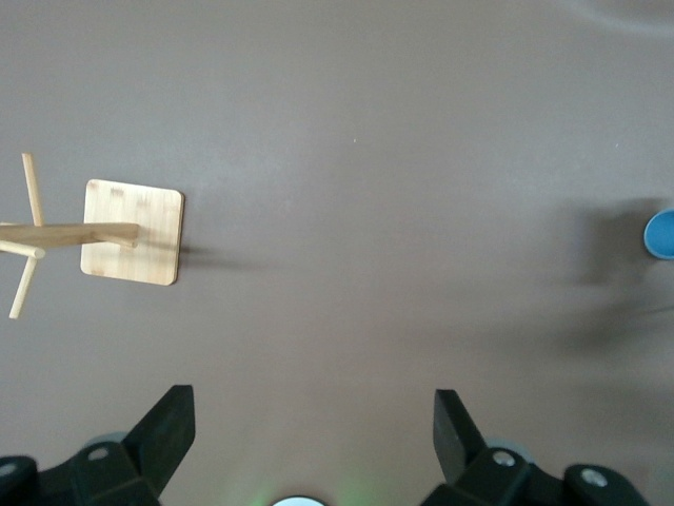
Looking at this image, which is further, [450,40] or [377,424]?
[377,424]

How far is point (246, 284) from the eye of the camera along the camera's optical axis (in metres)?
0.693

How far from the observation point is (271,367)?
0.706 meters

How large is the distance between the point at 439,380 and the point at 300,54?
59.1 cm

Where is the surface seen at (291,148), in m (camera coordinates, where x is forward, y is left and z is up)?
(0.671, 0.081, 0.180)

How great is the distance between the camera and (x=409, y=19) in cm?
65.1

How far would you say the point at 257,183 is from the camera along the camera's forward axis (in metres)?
0.677

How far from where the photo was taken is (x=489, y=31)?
650mm

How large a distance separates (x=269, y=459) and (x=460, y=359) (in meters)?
0.381

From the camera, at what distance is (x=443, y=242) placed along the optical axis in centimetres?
68.2

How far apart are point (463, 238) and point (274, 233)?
31.7 centimetres

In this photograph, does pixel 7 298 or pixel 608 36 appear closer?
pixel 608 36

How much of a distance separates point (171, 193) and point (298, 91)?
0.268 meters

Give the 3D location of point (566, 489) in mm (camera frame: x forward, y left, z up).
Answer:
(96, -54, -55)

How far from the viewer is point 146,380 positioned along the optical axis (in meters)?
0.711

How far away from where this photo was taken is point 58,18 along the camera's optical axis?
658 mm

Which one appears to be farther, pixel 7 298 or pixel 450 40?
pixel 7 298

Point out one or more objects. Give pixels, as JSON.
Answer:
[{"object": "cup", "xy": [661, 233]}]
